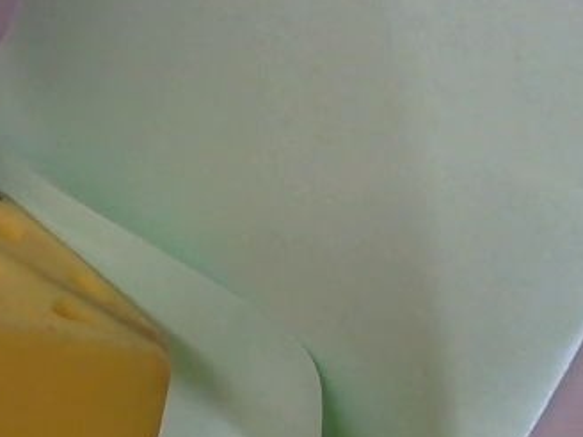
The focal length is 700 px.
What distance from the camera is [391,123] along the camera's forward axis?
8.6cm

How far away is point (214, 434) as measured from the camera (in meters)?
0.104

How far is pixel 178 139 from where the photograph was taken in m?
0.103

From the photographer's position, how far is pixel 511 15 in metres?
0.078

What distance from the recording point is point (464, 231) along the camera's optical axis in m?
0.083

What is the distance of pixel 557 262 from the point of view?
78mm

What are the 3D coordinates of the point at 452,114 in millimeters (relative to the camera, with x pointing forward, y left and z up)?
(83, -19, 12)

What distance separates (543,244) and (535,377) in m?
0.016

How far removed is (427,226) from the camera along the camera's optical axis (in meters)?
0.085

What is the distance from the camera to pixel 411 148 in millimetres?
85

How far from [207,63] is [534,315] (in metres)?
0.055

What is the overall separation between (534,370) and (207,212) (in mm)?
49

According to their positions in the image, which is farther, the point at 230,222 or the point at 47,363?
the point at 230,222

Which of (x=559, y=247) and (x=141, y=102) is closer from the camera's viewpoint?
(x=559, y=247)

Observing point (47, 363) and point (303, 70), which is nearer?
point (47, 363)

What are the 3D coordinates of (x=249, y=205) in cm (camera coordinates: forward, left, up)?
(9.8, 0.6, 0.2)

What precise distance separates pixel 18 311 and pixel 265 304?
1.47 inches

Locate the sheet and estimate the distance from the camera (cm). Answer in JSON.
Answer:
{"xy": [455, 89], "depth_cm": 8.2}
